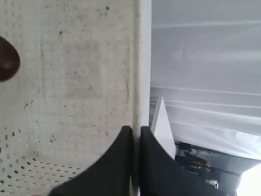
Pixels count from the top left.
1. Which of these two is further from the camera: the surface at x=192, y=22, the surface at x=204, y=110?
the surface at x=204, y=110
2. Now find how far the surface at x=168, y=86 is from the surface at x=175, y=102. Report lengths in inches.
approximately 7.5 in
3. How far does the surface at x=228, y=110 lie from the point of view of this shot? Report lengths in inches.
approximately 46.4 in
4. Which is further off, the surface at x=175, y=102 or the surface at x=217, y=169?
the surface at x=217, y=169
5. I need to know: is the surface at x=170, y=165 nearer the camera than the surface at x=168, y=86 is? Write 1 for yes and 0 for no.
1
